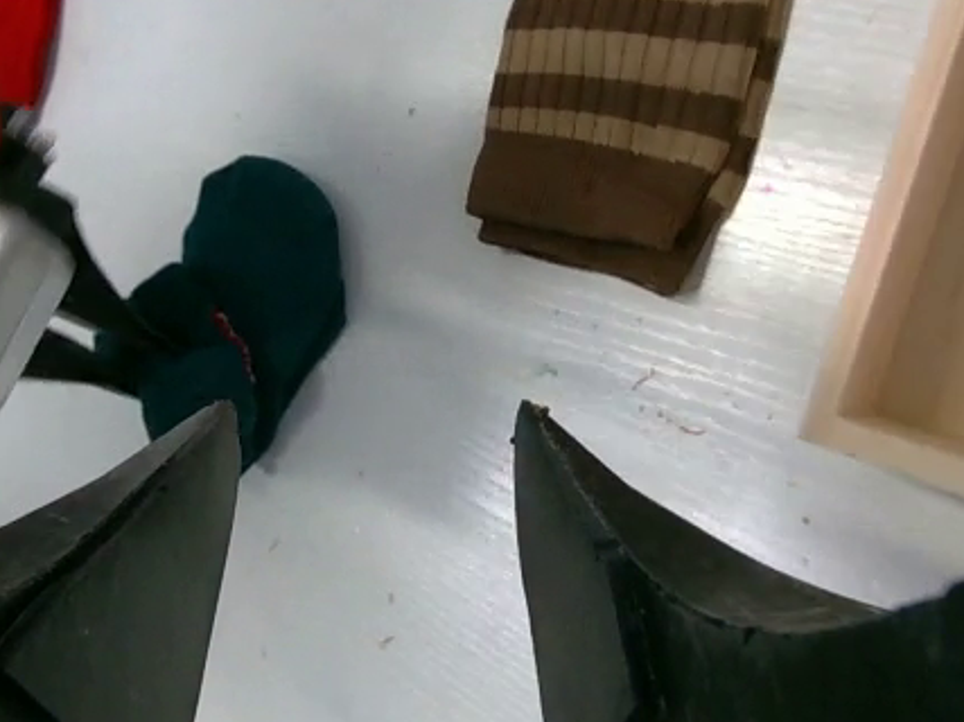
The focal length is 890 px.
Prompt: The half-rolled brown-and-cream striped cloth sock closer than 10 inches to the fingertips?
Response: Yes.

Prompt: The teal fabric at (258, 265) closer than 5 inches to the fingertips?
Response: No.

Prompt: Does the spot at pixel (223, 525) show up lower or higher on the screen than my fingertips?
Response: Lower.

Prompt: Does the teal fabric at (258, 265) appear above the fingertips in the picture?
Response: Yes.

